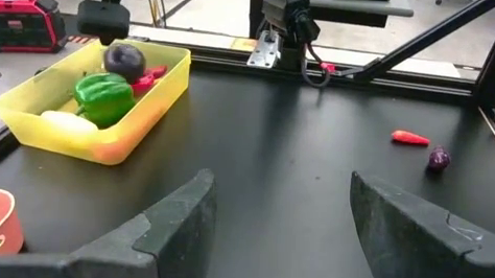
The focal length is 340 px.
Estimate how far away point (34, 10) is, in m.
2.369
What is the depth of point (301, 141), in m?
0.508
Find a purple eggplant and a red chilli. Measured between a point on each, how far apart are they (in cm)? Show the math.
Purple eggplant: pixel (125, 60), depth ~ 53.4 cm
Red chilli: pixel (408, 138), depth ~ 51.0 cm
Difference in the image plane ~ 45.4 cm
Depth difference = 53.4 - 51.0 = 2.4 cm
Distance = sqrt(difference in the image plane**2 + depth difference**2) = sqrt(45.4**2 + 2.4**2) = 45.5 cm
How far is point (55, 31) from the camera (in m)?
2.523
